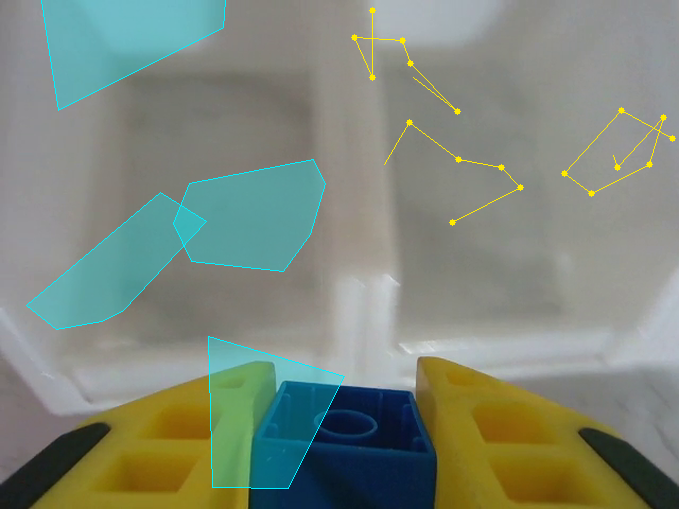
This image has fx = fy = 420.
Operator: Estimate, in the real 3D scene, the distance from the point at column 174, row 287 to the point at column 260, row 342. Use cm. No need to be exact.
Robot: Approx. 5 cm
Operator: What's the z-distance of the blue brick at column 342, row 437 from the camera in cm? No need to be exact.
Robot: Approx. 7 cm
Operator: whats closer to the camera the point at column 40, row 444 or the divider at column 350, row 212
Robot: The divider at column 350, row 212
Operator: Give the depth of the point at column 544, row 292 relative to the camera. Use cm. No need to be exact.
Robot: Approx. 21 cm
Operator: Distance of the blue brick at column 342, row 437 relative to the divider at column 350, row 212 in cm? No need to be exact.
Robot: Approx. 8 cm
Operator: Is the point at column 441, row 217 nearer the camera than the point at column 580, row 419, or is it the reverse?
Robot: The point at column 580, row 419
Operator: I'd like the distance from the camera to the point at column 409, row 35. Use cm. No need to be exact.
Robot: Approx. 22 cm
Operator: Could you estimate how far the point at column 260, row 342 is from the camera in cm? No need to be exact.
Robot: Approx. 20 cm
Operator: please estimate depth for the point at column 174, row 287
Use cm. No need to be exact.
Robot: Approx. 20 cm
